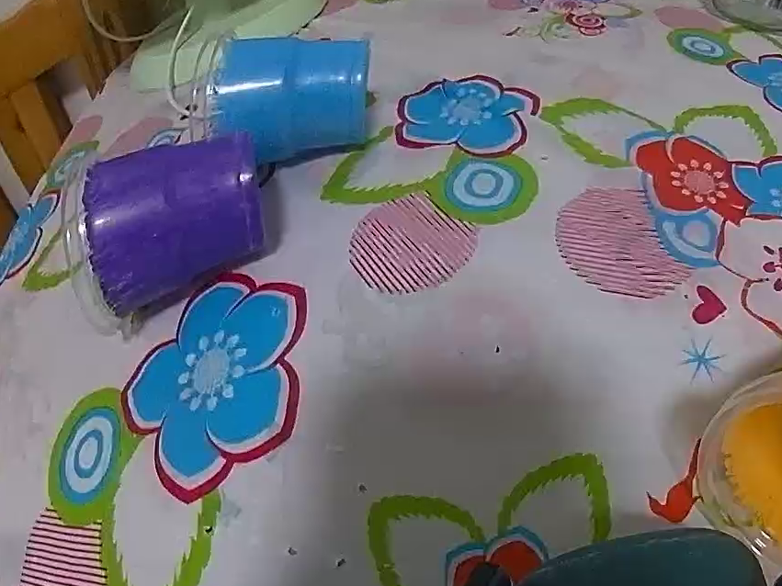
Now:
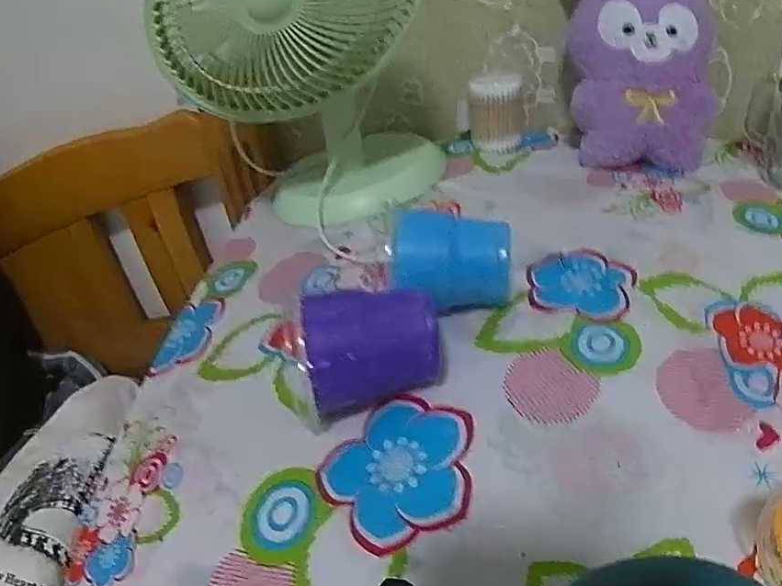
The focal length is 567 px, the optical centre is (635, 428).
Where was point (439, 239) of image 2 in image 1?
[276, 67]
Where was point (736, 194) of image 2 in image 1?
[673, 20]
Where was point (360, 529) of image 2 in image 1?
[166, 466]
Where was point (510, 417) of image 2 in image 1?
[355, 289]
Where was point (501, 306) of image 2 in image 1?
[359, 146]
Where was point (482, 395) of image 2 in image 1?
[322, 262]
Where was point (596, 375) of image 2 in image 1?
[475, 225]
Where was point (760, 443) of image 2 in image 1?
[698, 315]
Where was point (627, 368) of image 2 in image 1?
[516, 214]
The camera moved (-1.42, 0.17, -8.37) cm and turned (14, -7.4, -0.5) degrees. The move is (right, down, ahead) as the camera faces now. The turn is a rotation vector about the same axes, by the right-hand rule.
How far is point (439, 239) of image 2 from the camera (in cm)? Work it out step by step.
In image 1: (276, 67)
Lens distortion: too large to triangulate
Estimated depth ≈ 30.0 cm
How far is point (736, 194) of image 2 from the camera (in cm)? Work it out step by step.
In image 1: (673, 20)
Lens distortion: too large to triangulate
Estimated depth ≈ 48.5 cm
